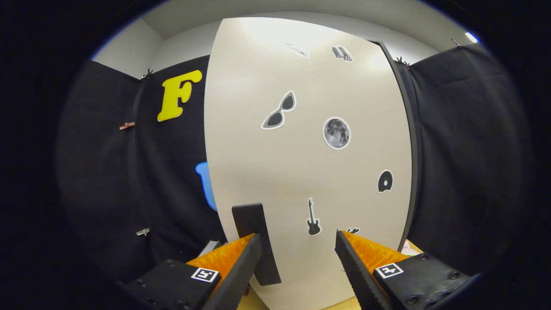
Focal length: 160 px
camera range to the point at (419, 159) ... 88.3 cm
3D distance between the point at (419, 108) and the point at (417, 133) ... 24.6 cm
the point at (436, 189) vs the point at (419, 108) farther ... The point at (419, 108)
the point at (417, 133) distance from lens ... 87.5 cm
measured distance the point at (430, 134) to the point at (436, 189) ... 48.0 cm
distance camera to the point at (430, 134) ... 79.3 cm
